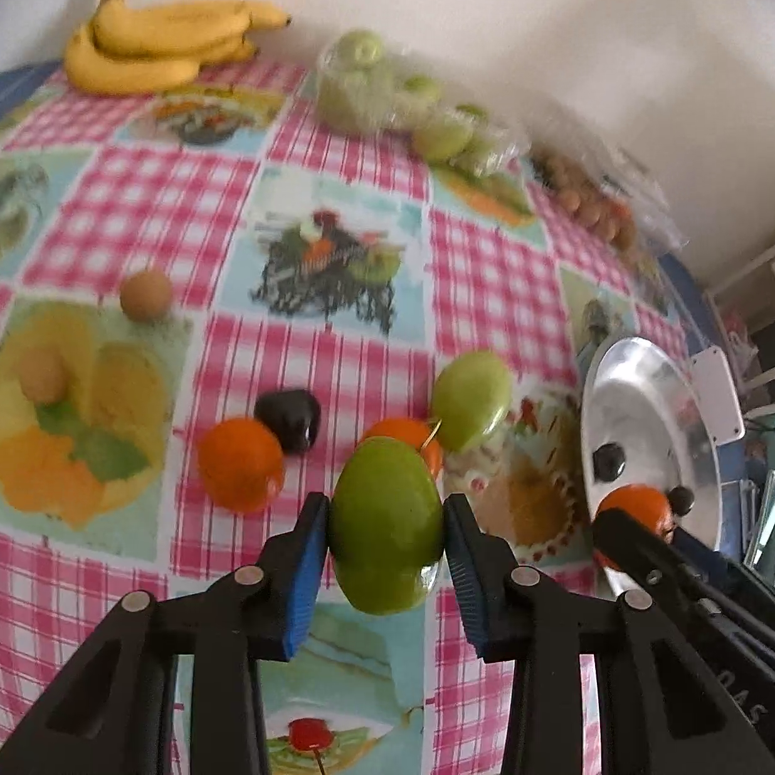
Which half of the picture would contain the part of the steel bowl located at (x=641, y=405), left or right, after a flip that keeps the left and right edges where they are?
Right.
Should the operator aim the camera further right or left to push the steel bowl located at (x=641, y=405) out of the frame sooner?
Left.
